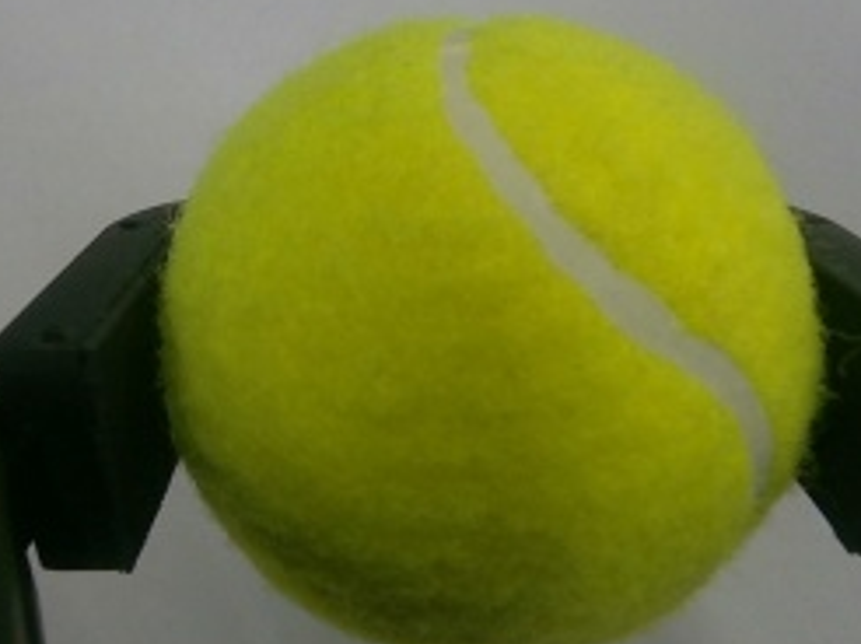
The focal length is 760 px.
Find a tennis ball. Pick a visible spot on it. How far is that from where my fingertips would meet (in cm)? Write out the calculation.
Where the fingertips would meet: at (468, 309), depth ~ 11.2 cm
Tennis ball: at (495, 334), depth ~ 6.3 cm
Forward = object depth - fingertip depth = 6.3 - 11.2 = -4.9 cm
Right of the fingertips ~ -0.2 cm
Down from the fingertips ~ -0.1 cm
Straight-line distance = sqrt(forward**2 + right**2 + down**2) = sqrt((-4.9)**2 + (-0.2)**2 + (-0.1)**2) = 4.9 cm
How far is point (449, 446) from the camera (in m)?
0.063
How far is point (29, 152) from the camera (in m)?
0.192
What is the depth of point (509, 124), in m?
0.064
